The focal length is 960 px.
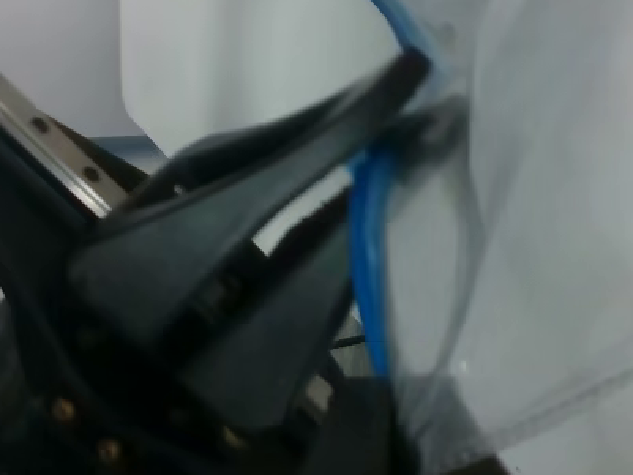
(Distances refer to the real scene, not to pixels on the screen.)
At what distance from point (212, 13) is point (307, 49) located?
135mm

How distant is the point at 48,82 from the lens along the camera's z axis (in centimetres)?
89.2

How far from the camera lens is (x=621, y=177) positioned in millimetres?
281

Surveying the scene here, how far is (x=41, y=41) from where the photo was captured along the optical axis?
2.833 ft

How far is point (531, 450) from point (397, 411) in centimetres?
27.2

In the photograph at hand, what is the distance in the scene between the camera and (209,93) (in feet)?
2.067

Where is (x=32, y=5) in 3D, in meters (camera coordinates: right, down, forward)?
(-0.244, -0.200, 0.840)

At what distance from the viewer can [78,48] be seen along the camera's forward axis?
881 millimetres

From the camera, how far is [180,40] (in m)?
0.668

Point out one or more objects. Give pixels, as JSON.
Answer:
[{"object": "clear plastic bag", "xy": [618, 134]}]

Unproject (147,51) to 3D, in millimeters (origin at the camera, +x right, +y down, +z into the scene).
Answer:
(-128, -142, 737)

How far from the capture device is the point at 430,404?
0.107 metres

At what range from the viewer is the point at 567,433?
341 millimetres
